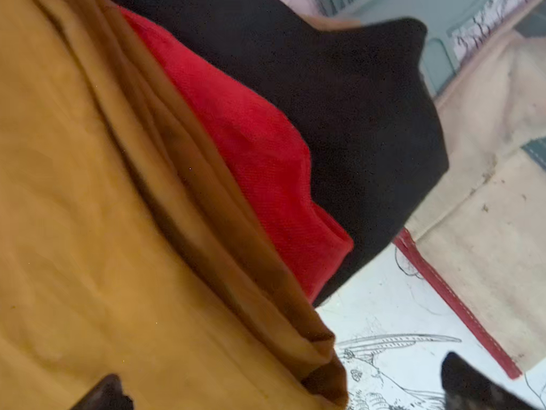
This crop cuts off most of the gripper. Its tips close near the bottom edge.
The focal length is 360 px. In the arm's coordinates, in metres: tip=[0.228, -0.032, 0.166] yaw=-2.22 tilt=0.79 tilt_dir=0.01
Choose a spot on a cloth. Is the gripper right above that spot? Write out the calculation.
Cloth: at (48, 242)
Going straight down, the gripper lands at: (417, 307)
Gap right in the picture ≈ -0.120 m
Gap up in the picture ≈ 0.037 m
Picture right, in the arm's axes = (cos(yaw), sin(yaw)) = (cos(-2.22), sin(-2.22)) = (-0.605, -0.797)
Picture up, in the arm's axes = (-sin(yaw), cos(yaw)) = (0.797, -0.605)
Move = gap right · picture right + gap up · picture up = -0.120 · (-0.605, -0.797) + 0.037 · (0.797, -0.605) = (0.102, 0.073) m
Goal = tip + move = (0.228, -0.032) + (0.102, 0.073) = (0.330, 0.041) m
Length of the move = √(0.102² + 0.073²) = 0.125 m
Lined up (within 0.02 m)? 0.125 ≥ 0.02, so no
